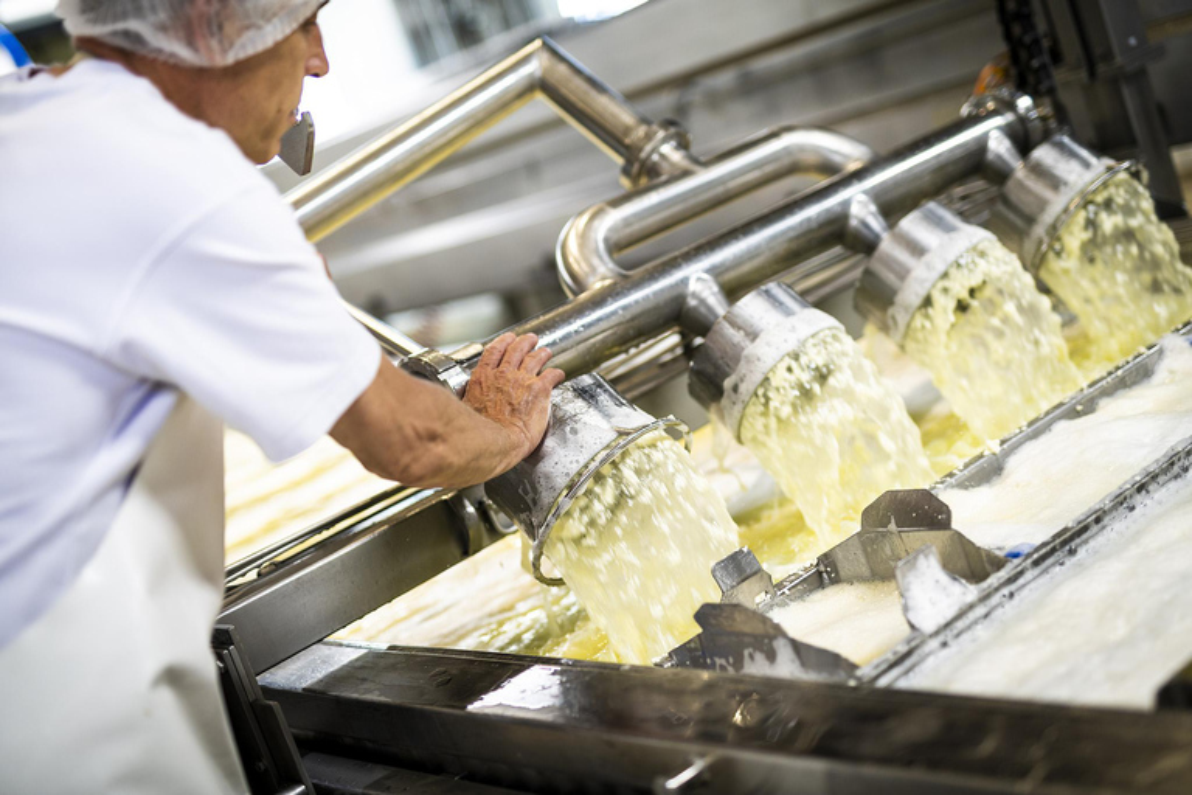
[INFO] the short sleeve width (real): 0.22 m.
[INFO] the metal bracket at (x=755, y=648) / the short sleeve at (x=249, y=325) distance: 0.73 m.
